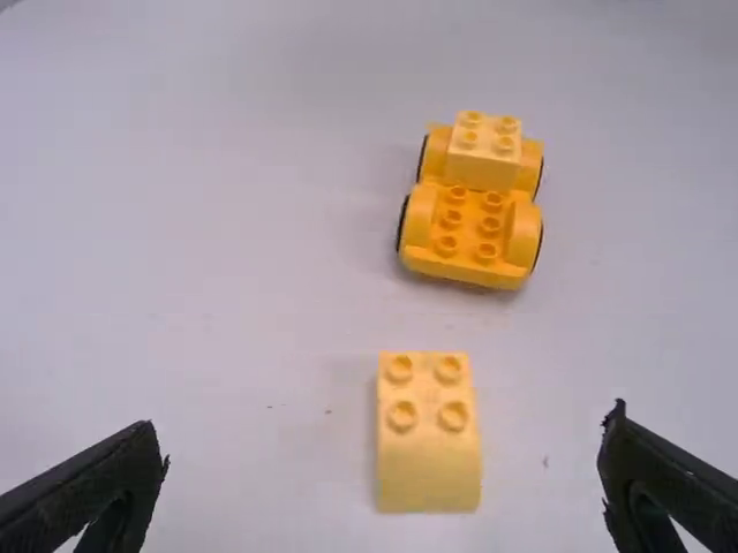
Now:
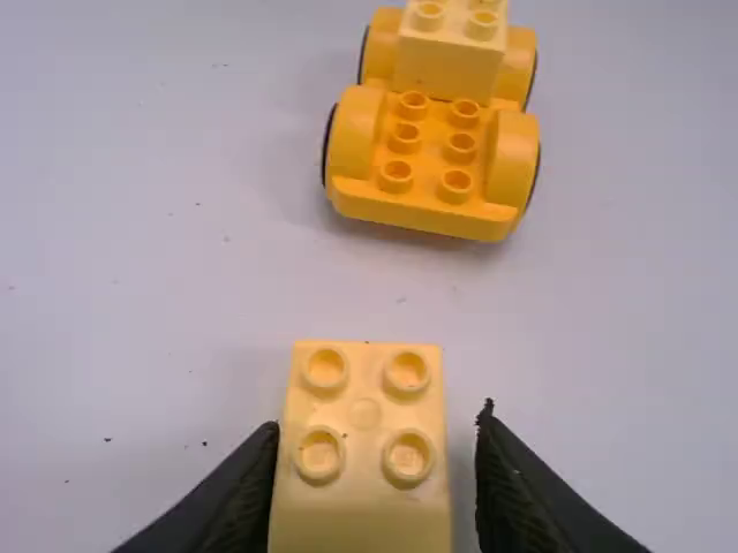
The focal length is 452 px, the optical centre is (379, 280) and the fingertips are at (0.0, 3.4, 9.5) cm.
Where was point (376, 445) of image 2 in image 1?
[435, 410]
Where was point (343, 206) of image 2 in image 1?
[410, 266]
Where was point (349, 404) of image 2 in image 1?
[416, 387]
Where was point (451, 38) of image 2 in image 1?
[483, 154]
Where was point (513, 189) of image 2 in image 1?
[524, 255]
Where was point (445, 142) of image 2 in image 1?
[479, 223]
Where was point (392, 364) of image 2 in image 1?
[440, 364]
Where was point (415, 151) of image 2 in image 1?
[459, 229]
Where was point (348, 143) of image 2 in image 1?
[416, 224]
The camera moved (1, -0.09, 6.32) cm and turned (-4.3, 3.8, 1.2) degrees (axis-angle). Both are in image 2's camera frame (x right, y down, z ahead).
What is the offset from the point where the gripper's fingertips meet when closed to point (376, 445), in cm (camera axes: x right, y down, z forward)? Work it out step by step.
Same point in image 1: (435, 410)
Lens distortion: small
With the camera's turn undone = (435, 410) rotated by (4.3, -3.8, -1.2) degrees = (406, 372)
Parallax in y = 372 - 445 = -73 px
Pixels from centre = 372 - 280 = 92 px
Depth = (focal length * move down - pixels from centre * move ahead) / parallax = (452 * (-0.09) - 92 * 6.32) / (-73) = (-40.68 - 581.44) / (-73) = -622.12 / (-73) = 8.5 cm
Right of the camera = (x - centre x) * depth / focal length = (376 - 379) * 8.5 / 452 = -0.1 cm
Down from the camera = (y - centre y) * depth / focal length = (445 - 280) * 8.5 / 452 = 3.1 cm
From the fingertips = (right, down, depth) - fingertips = (-0.1, 3.1, 8.5) - (0.0, 3.4, 9.5) = (-0.1, -0.3, -1.0) cm
Is that point where the fingertips would close? yes
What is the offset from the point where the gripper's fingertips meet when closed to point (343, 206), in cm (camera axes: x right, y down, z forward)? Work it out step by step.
Same point in image 1: (410, 266)
Lens distortion: small
With the camera's turn undone = (410, 266) rotated by (4.3, -3.8, -1.2) degrees = (379, 232)
Parallax in x = 379 - 343 = 36 px
Pixels from centre = 379 - 379 = 0 px
Depth = (focal length * move right - pixels from centre * move ahead) / parallax = (452 * 1 - 0 * 6.32) / 36 = (452 - 0) / 36 = 452 / 36 = 12.6 cm
Right of the camera = (x - centre x) * depth / focal length = (343 - 379) * 12.6 / 452 = -1.0 cm
Down from the camera = (y - centre y) * depth / focal length = (206 - 280) * 12.6 / 452 = -2.1 cm
From the fingertips = (right, down, depth) - fingertips = (-1.0, -2.1, 12.6) - (0.0, 3.4, 9.5) = (-1.0, -5.5, 3.1) cm
Is that point where the fingertips would close? no
